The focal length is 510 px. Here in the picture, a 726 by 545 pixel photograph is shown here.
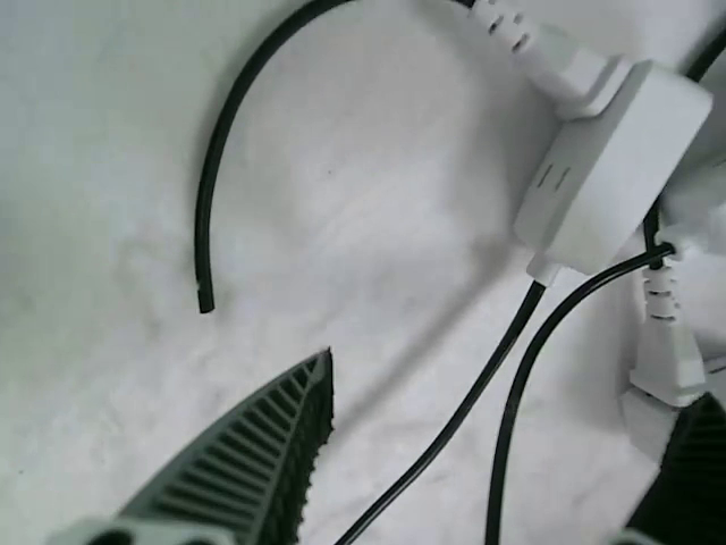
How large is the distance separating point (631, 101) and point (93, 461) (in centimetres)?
18.4

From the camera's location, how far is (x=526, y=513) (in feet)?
0.61

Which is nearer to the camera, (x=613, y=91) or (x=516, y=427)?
(x=613, y=91)

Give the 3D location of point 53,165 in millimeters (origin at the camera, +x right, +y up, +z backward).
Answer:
(-87, 30, -151)

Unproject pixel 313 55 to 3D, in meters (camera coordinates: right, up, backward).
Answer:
(-0.011, 0.059, -0.143)

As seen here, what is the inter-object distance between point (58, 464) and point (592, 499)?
0.578ft

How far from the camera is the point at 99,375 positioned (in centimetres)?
15.7

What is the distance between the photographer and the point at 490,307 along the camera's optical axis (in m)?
0.16

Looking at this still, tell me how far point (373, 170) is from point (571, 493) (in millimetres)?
129

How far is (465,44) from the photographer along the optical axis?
0.14 m

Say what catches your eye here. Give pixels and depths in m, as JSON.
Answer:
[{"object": "white rectangular plastic outlet block", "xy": [617, 153], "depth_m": 0.125}]

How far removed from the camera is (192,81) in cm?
14.6

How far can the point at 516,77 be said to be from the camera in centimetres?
14.7

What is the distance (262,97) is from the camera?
0.15 m

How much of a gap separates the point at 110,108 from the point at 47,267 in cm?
5.3

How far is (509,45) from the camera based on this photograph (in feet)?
0.44
